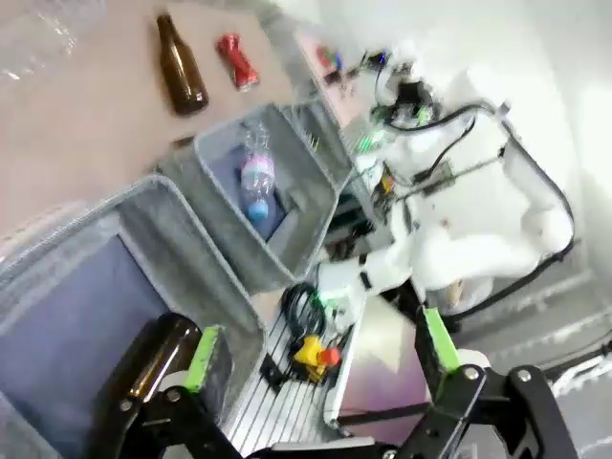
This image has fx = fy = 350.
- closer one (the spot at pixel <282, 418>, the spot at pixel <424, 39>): The spot at pixel <282, 418>
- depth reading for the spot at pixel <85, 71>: 342 mm
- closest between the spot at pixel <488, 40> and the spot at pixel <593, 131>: The spot at pixel <593, 131>
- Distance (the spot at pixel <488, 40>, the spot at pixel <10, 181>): 3607 mm
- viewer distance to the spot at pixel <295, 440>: 676 mm
